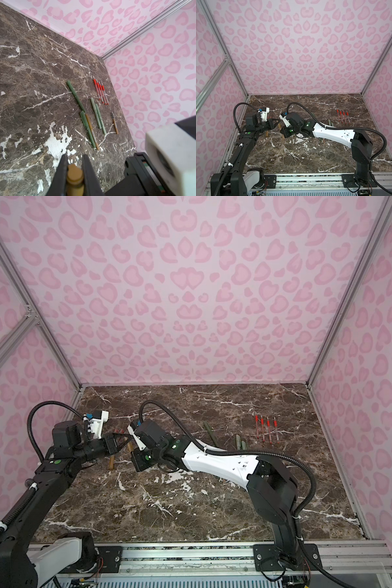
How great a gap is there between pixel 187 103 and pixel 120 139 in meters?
0.430

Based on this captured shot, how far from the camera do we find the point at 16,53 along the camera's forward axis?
10.78 inches

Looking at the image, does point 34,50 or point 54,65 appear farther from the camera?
point 54,65

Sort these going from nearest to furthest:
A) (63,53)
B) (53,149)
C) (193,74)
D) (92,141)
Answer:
(53,149), (92,141), (63,53), (193,74)

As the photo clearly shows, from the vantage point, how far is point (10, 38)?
27.3cm

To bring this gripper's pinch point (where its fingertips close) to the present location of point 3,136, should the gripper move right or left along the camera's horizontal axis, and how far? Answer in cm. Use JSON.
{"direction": "left", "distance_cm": 17.2}

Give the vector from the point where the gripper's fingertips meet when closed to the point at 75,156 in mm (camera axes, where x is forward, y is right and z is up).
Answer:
(246, -49, -120)

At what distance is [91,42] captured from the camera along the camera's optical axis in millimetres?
714

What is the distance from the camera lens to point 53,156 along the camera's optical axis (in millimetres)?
270

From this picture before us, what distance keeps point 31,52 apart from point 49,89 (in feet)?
0.422

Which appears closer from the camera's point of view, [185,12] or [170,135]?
[170,135]

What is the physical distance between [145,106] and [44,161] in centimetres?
74.5

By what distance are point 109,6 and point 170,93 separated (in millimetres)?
582

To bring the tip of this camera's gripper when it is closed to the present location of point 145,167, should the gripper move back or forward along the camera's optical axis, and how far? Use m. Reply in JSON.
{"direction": "forward", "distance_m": 0.054}

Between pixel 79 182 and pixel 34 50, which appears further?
pixel 34 50

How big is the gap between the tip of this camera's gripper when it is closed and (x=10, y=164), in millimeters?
192

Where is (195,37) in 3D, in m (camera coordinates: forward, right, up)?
(0.723, 0.507, 0.307)

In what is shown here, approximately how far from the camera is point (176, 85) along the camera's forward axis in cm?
76.6

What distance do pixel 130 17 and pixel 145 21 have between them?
0.145 metres

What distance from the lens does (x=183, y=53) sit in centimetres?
74.7

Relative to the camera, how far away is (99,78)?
2.327 ft

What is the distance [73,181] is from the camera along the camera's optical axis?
2.71 inches

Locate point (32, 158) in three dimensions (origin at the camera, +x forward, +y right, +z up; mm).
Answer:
(224, -149, -130)

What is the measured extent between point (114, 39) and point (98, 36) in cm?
14.7

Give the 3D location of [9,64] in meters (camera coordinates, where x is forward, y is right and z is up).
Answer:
(0.246, -0.231, 0.083)

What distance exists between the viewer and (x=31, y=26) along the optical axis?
361mm

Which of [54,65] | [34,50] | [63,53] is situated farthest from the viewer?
[63,53]
